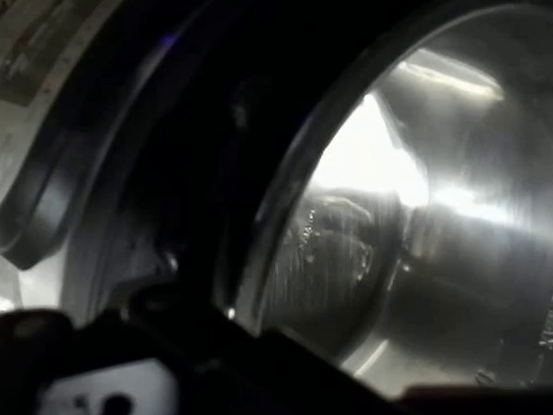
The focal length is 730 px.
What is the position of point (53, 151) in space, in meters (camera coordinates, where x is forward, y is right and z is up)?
(0.175, -0.053, 0.014)

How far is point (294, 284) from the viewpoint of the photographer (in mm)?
322

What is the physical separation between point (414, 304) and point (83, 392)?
248mm

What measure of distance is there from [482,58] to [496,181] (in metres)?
0.066

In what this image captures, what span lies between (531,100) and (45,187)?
18.5 centimetres

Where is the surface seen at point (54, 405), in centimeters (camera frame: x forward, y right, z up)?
(10.1, -3.0, -2.6)

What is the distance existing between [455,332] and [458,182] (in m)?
0.067

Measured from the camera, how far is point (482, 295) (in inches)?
12.61

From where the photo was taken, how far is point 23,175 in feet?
0.588

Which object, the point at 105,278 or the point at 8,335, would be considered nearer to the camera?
the point at 8,335

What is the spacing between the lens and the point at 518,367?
303 mm

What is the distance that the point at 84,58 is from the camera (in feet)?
0.576

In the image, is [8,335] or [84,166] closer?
[8,335]

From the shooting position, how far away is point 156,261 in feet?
0.538

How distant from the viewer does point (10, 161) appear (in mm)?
187

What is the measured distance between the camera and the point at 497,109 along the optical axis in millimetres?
291

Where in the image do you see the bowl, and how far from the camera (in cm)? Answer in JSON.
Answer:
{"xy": [482, 197], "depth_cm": 31.7}

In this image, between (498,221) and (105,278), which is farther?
(498,221)
